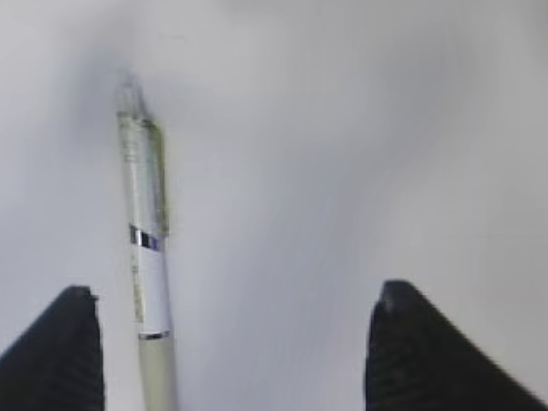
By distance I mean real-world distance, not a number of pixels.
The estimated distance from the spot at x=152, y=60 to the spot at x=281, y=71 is 5.0cm.
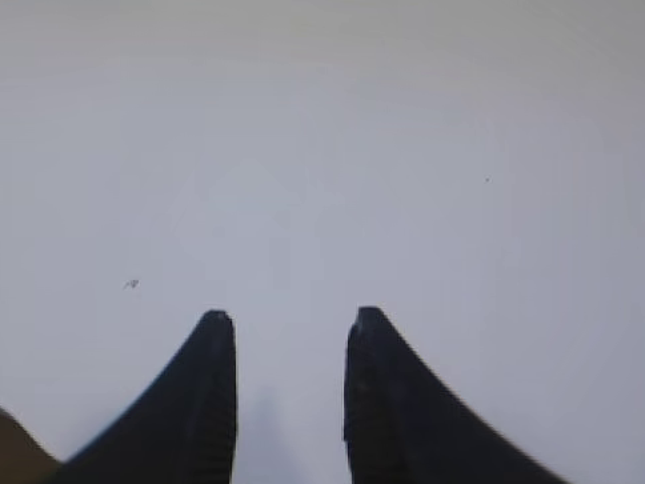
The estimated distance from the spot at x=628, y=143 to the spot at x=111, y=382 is 34.9cm.
